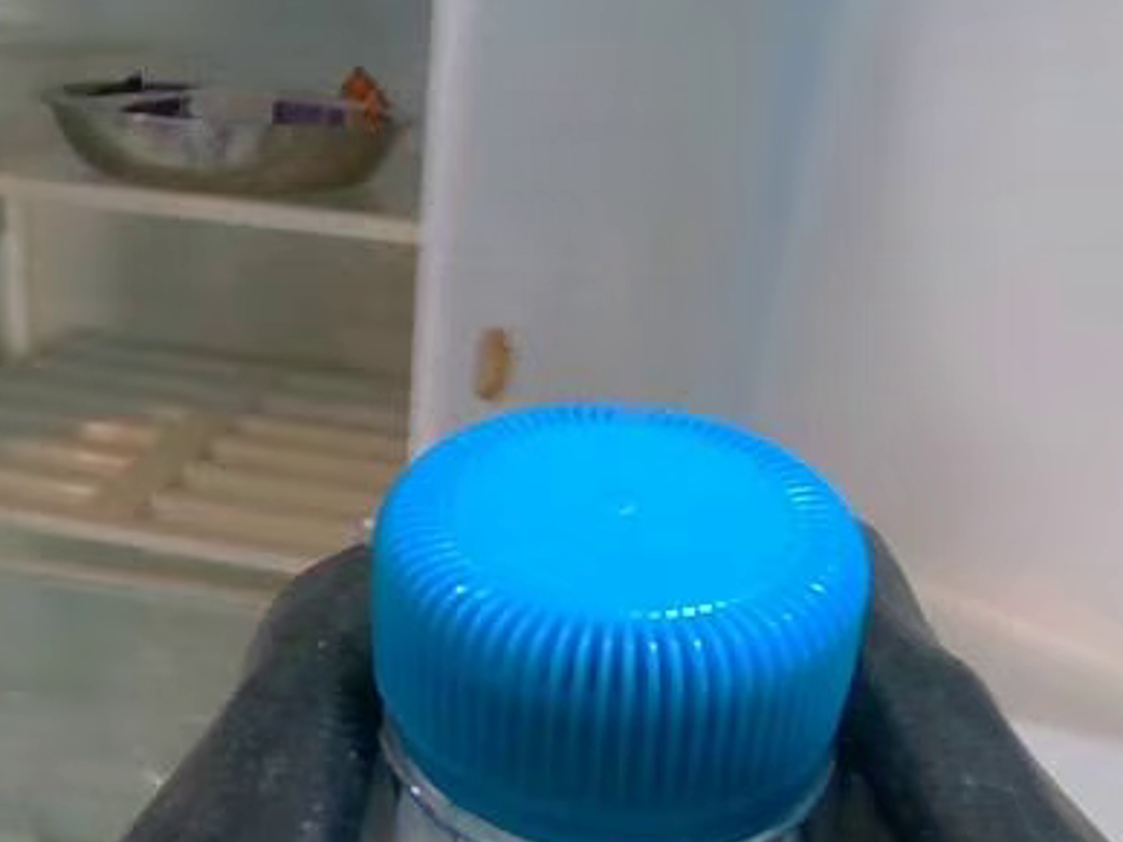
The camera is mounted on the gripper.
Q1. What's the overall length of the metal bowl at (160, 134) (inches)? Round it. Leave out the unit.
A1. 5

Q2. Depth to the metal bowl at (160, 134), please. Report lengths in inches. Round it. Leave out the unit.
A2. 18

